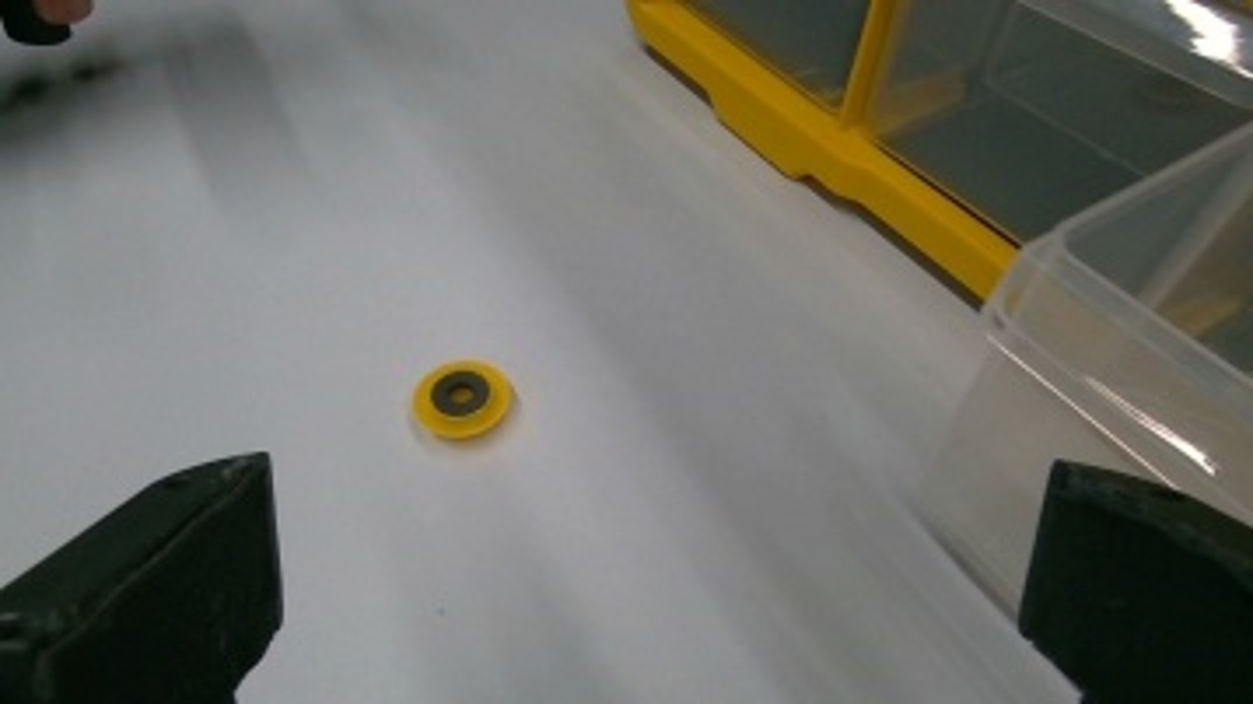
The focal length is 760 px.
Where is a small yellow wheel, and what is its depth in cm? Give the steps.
Location: (463, 394)
Opposite edges: (430, 430), (492, 368)
Size in the image = sqrt((492 - 430)**2 + (430 - 368)**2) = 88 px
True size ~ 2.8 cm
Distance = focal length * true size / size in the image = 760 * 2.8 / 88 = 24.2 cm
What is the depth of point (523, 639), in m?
0.192
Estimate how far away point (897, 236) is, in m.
0.279
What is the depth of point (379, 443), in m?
0.230
